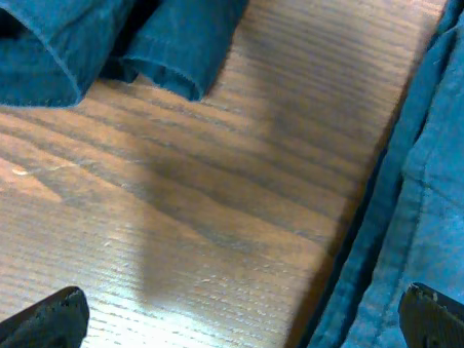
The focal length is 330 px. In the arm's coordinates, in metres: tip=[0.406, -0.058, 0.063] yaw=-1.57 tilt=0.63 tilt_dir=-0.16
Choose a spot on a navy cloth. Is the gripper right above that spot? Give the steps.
Navy cloth: at (12, 52)
Spot straight below the gripper: (225, 276)
Gap right in the picture: about -0.099 m
Gap up in the picture: about 0.098 m
Picture right, in the arm's axes = (cos(yaw), sin(yaw)) = (cos(-1.57), sin(-1.57)) = (0.001, -1.000)
Picture up, in the arm's axes = (-sin(yaw), cos(yaw)) = (1.000, 0.001)
Move = gap right * picture right + gap up * picture up = -0.099 * (0.001, -1.000) + 0.098 * (1.000, 0.001) = (0.098, 0.099) m
Goal = tip + move = (0.406, -0.058) + (0.098, 0.099) = (0.504, 0.041) m
Length of the move = sqrt(0.098^2 + 0.099^2) = 0.139 m
Lined up (within 0.02 m)? 0.139 >= 0.02, so no
